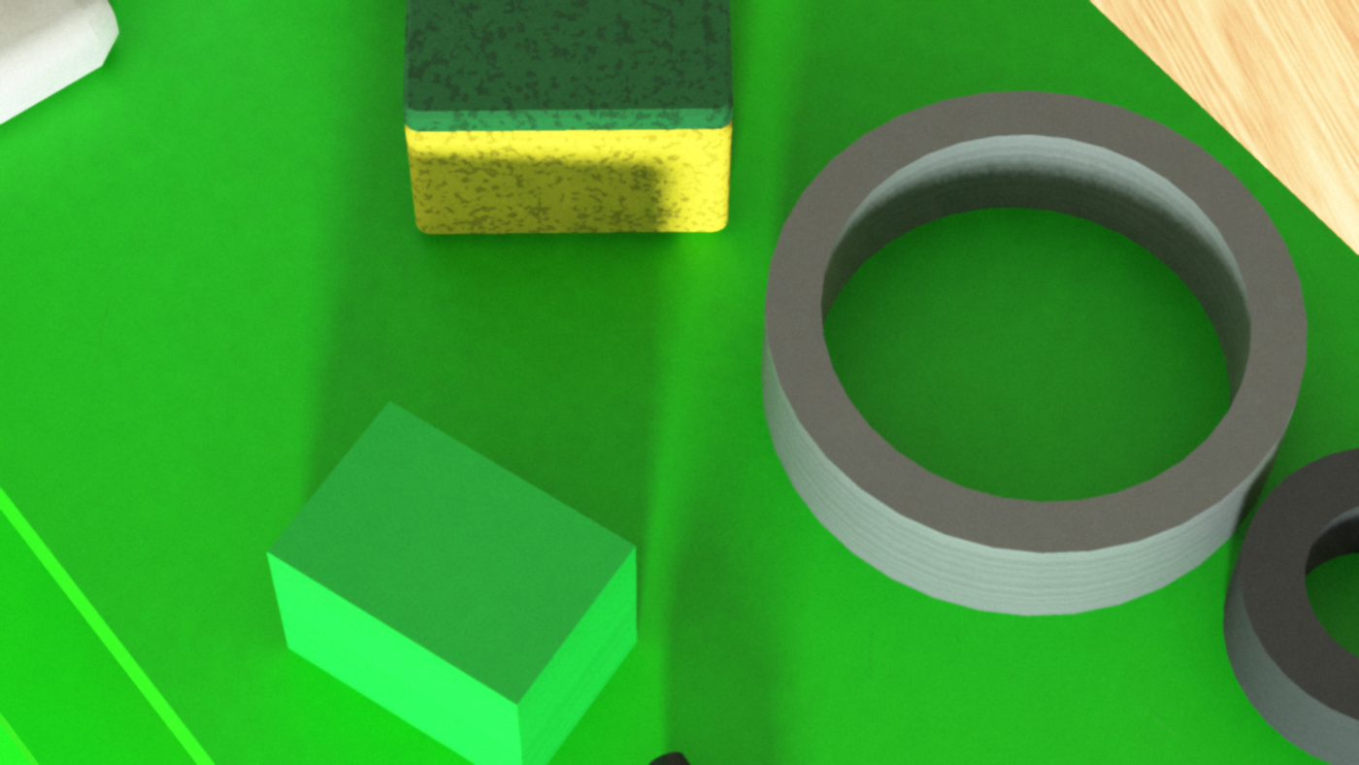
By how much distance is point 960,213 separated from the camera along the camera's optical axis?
60.3cm

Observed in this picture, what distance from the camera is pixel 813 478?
1.836 feet

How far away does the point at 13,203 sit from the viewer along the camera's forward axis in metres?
0.602

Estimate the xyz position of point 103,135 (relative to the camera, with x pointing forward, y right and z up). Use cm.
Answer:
(61.0, -11.0, 4.7)

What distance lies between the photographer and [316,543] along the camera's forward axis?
0.525 meters

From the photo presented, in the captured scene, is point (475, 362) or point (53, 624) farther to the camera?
point (53, 624)

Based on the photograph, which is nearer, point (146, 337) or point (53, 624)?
point (146, 337)

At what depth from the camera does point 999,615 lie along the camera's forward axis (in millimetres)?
560

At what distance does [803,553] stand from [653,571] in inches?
1.05

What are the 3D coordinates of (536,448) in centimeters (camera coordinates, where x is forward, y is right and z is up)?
(57.6, -2.6, -1.2)

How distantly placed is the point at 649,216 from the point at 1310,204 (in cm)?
89.3

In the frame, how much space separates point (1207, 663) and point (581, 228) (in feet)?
0.462

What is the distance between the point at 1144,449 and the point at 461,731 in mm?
136

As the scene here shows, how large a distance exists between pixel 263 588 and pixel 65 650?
0.258 meters

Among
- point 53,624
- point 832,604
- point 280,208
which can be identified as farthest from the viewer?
point 53,624

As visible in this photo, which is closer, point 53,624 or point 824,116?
point 824,116

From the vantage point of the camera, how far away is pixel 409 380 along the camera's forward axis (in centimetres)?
58.3

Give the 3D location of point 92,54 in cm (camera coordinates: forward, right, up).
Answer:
(60.9, -11.2, 6.3)

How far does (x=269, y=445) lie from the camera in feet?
1.890

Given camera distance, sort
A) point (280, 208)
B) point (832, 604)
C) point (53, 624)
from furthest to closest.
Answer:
point (53, 624) > point (280, 208) > point (832, 604)

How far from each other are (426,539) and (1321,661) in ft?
0.496

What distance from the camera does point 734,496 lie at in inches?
22.50

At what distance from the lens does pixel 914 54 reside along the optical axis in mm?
621
